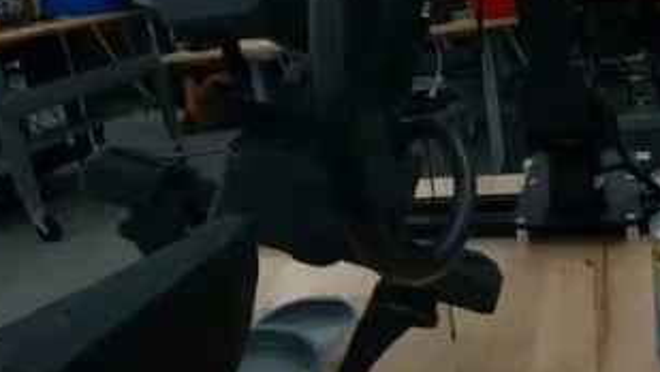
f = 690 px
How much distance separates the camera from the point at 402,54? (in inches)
12 inches.

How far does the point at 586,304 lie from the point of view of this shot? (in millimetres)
554 millimetres.

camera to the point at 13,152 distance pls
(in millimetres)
3606 millimetres.

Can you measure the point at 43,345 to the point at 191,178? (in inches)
10 inches.

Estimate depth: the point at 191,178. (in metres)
0.33 metres.

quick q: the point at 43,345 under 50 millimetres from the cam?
No.

